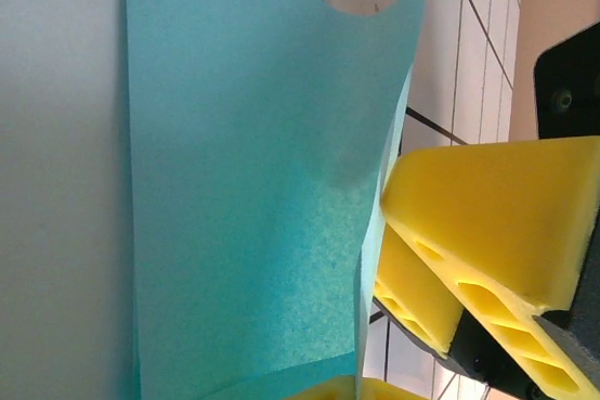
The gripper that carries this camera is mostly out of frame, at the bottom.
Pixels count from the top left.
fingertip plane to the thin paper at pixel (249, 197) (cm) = 4
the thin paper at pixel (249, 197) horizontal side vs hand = left
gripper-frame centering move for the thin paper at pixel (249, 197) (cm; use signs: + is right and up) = -3, 3
